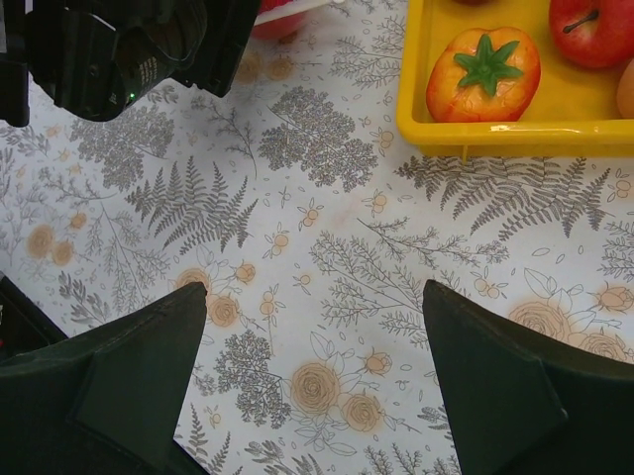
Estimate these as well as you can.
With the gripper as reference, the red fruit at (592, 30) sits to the right.
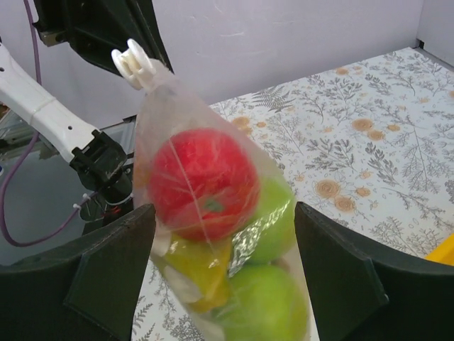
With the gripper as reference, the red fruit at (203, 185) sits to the left.
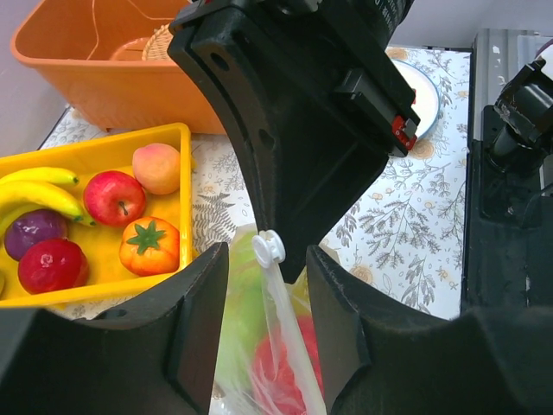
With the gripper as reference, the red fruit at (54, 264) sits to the left.
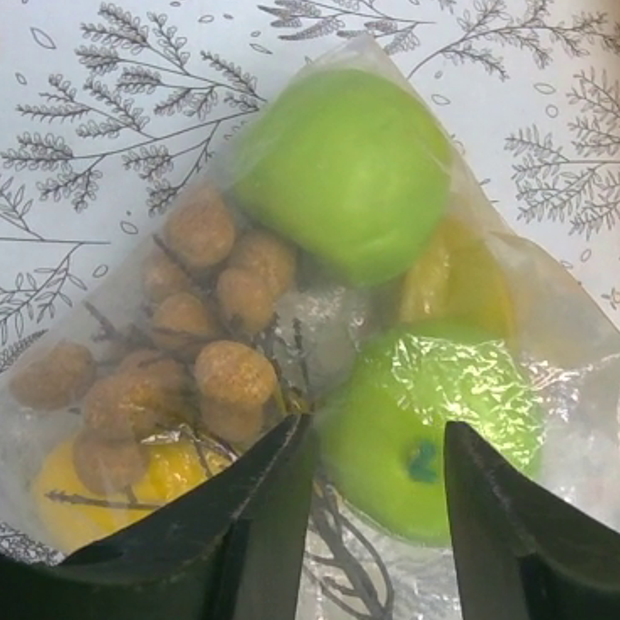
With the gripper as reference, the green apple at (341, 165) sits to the left.
